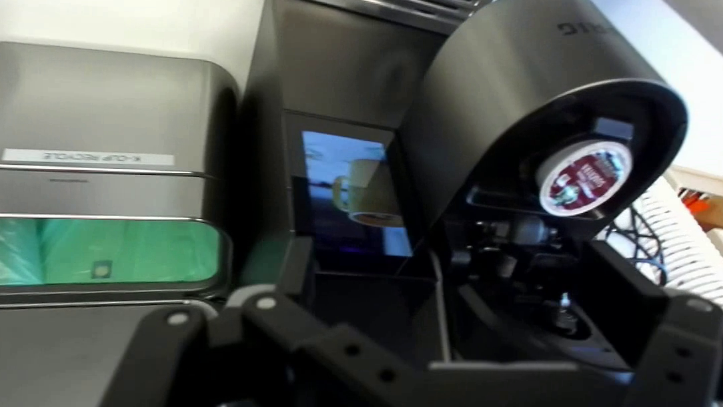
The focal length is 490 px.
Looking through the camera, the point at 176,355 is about 3.7 in away.
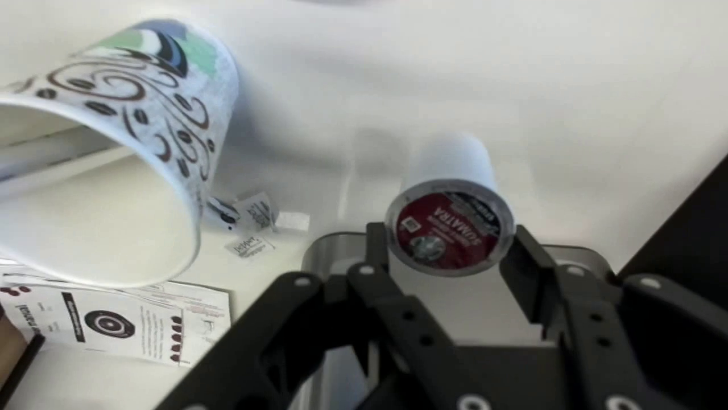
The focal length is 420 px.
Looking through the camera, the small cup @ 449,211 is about 5.9 in away.
